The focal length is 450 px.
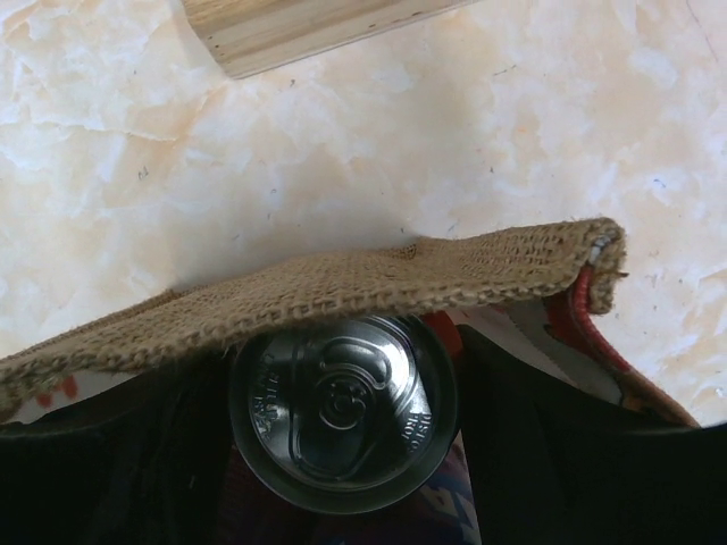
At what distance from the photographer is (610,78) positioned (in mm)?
217

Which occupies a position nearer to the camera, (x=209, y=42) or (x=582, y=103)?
(x=209, y=42)

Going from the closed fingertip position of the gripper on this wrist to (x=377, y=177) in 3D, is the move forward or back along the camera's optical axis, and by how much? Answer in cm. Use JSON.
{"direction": "forward", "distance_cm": 7.0}

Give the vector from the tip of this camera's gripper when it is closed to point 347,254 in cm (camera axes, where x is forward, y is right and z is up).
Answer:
(5.9, -0.4, 3.0)

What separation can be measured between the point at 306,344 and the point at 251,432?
24mm

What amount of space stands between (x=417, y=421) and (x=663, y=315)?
181 millimetres

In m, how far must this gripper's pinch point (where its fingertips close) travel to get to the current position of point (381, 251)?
0.076

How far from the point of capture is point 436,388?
101 millimetres

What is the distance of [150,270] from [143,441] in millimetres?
162

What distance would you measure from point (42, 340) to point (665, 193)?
319 mm

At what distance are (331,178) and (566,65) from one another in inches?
5.07

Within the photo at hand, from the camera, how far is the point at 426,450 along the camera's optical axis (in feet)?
0.331

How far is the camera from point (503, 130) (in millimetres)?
218

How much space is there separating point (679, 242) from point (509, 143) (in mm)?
98

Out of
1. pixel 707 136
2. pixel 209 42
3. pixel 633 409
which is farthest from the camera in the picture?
pixel 707 136

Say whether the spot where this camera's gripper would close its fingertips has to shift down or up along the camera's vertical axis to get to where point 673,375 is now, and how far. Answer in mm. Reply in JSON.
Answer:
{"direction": "down", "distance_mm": 29}

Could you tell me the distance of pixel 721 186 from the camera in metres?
0.218

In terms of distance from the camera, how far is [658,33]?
0.217 meters

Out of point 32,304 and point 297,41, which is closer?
point 297,41

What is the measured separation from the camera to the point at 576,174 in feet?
0.716

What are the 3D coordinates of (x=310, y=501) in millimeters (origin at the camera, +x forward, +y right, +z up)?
(98, -12, -50)

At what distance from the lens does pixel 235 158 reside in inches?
8.63

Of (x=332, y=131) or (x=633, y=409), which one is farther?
(x=332, y=131)

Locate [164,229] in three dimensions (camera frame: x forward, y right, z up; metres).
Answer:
(0.220, -0.099, 0.023)

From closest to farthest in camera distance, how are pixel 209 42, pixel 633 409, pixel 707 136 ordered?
pixel 633 409 → pixel 209 42 → pixel 707 136

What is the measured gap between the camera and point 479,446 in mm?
116

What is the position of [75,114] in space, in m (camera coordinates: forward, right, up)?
(0.219, -0.143, 0.081)
